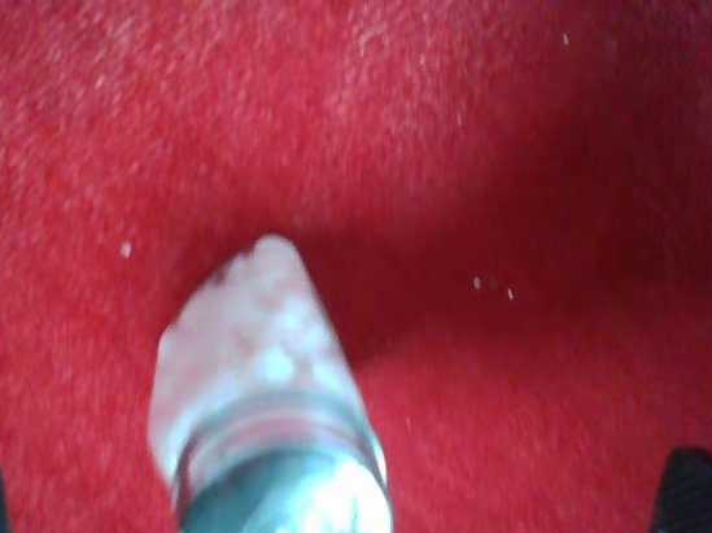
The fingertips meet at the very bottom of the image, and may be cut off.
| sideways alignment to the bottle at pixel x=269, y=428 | Left 1 cm. |
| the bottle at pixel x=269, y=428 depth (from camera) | 12 cm. |
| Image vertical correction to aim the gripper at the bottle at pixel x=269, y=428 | Up. |
